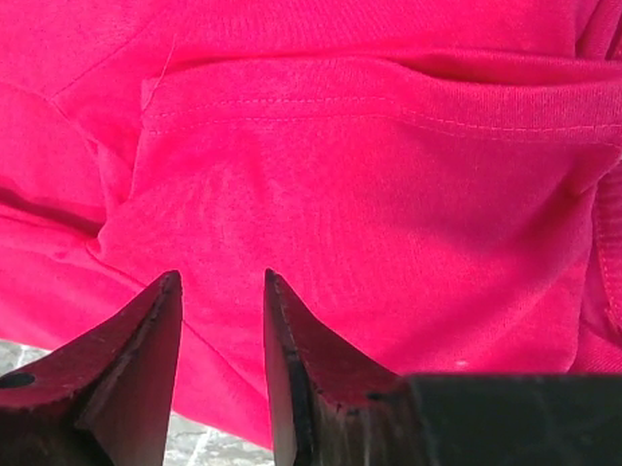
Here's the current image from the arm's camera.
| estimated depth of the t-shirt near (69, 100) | 19.9 centimetres. |
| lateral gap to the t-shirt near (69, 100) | 6.0 centimetres left. |
